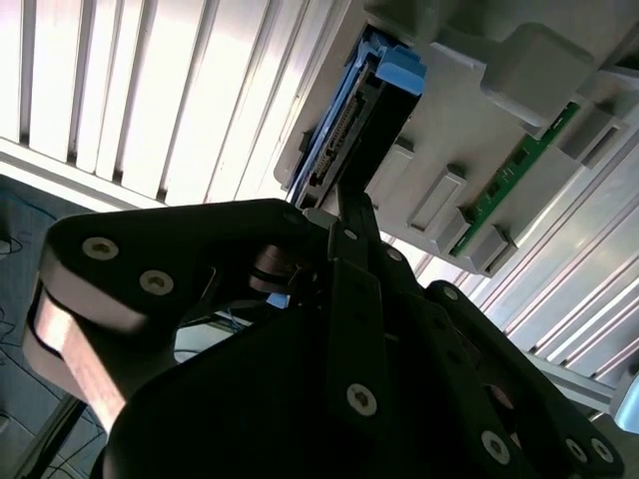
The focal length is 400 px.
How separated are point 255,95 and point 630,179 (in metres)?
0.30

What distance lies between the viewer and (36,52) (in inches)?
11.45

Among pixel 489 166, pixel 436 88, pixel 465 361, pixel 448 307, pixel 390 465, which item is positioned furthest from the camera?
pixel 489 166

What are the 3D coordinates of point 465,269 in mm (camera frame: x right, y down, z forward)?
(132, 29, 352)

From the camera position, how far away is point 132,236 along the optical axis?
0.08m

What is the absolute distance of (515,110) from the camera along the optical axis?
0.496ft

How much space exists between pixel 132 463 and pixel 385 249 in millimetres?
96

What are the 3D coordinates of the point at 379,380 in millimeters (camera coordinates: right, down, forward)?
(11, 26, 71)

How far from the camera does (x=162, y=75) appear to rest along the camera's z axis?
29.3cm

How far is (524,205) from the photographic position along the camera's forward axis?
1.035ft

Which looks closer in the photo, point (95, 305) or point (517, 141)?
point (95, 305)

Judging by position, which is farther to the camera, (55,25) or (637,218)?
(637,218)

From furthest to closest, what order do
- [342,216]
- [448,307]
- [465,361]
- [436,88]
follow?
[436,88]
[342,216]
[448,307]
[465,361]

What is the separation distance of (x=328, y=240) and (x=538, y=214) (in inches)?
10.55

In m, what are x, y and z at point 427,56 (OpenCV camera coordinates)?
(0.074, -0.123, 0.266)

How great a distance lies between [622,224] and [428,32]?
0.747 feet

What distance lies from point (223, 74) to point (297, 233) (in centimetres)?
22.6

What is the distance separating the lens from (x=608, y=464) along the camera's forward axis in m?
0.08

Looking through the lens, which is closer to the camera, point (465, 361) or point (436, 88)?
point (465, 361)

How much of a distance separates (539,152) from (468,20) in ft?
0.33

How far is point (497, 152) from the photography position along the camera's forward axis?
295 millimetres

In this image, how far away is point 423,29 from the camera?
10.18 inches

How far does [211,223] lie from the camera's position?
0.10m
